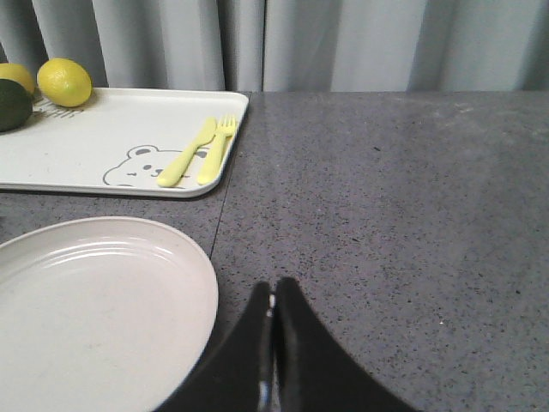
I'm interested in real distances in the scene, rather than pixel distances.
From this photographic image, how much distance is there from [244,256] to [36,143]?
33.0 centimetres

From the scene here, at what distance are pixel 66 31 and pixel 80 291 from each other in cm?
51.4

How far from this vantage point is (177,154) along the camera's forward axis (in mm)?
495

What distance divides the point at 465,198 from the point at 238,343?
402mm

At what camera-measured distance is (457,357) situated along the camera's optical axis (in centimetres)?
27.7

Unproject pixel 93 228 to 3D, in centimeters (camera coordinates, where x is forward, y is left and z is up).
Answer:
(35.6, 15.0, -2.7)

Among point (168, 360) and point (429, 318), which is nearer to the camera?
point (168, 360)

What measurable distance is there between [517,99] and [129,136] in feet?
1.857

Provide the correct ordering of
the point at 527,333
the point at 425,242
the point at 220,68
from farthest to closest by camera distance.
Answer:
1. the point at 220,68
2. the point at 425,242
3. the point at 527,333

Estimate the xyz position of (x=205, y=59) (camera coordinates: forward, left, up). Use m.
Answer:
(0.653, 0.102, 0.210)

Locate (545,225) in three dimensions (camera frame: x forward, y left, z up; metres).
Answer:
(0.391, -0.251, -0.027)

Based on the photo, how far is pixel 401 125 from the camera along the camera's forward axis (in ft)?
1.872

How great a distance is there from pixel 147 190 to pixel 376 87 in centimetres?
43.1

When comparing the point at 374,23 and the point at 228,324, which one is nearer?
the point at 228,324

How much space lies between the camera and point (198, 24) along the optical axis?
2.044 feet

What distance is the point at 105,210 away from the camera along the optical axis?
41.4 cm

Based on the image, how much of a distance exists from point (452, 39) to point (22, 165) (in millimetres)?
613

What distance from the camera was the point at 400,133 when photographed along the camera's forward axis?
551 millimetres

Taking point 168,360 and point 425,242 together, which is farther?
point 425,242

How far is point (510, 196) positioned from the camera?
0.430 meters

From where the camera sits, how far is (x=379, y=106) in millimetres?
624

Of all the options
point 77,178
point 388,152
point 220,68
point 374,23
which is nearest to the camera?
point 77,178

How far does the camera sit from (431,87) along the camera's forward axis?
2.263 ft
